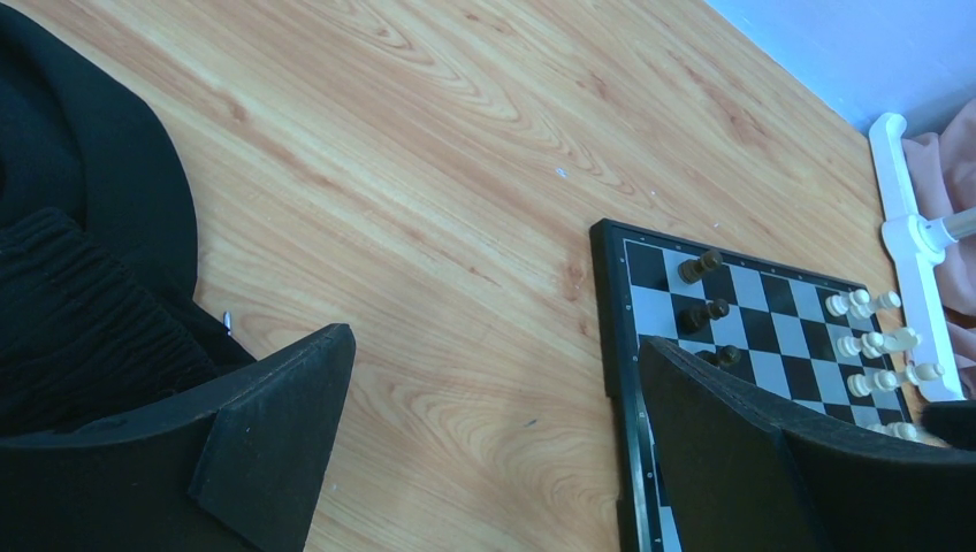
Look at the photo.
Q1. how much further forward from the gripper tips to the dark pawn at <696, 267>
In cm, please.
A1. about 13.4 centimeters

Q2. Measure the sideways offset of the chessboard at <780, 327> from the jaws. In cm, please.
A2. 20.4 centimeters to the right

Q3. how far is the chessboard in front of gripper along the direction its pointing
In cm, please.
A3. about 12.6 centimeters

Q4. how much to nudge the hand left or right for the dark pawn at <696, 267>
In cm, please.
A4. 12.8 centimeters to the right

